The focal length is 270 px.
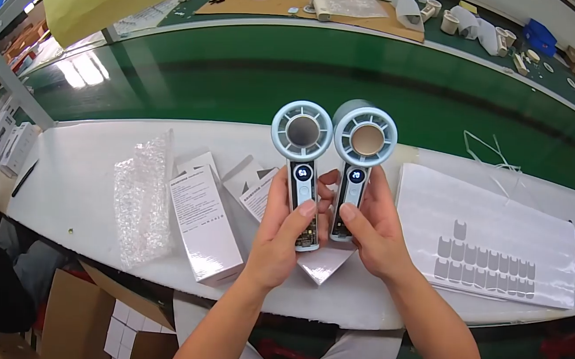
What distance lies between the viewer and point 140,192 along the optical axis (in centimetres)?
40.9

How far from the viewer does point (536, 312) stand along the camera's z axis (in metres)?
0.30

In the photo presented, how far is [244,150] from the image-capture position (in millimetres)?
469

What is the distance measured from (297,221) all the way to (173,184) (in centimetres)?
22.4

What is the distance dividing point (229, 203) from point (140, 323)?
677 mm

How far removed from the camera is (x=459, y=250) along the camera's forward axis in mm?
361

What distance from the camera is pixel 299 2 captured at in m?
0.81

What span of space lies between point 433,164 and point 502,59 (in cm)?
70.0

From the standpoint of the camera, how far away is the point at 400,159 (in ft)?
1.53

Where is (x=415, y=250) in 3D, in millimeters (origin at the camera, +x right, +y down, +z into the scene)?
(195, 106, 369)

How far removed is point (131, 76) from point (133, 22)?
314 millimetres

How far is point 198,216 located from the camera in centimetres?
35.4

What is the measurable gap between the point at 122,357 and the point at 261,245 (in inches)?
34.44

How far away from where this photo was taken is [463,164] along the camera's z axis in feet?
1.48

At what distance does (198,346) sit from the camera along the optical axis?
283 mm

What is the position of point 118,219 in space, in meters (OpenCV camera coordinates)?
(-0.306, 0.063, 0.413)

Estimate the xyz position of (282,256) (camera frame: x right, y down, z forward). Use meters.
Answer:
(-0.005, 0.075, 0.256)

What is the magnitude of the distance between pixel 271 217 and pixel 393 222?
0.13 metres
